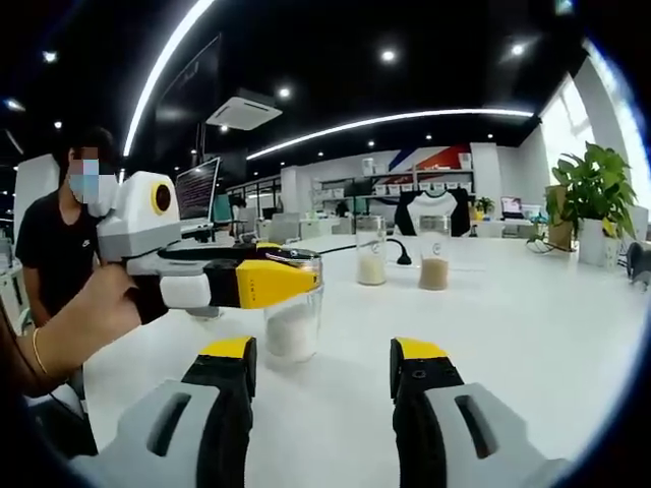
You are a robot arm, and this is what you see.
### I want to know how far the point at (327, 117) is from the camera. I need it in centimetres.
The depth is 384.6 cm.

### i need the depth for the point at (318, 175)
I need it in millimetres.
It's about 5606 mm away.

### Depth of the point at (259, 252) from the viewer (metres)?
Depth: 0.176 m.

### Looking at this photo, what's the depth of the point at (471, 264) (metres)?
Approximately 0.431 m.

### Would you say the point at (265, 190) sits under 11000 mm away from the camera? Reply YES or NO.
YES.

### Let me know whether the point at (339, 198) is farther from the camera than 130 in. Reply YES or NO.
YES.

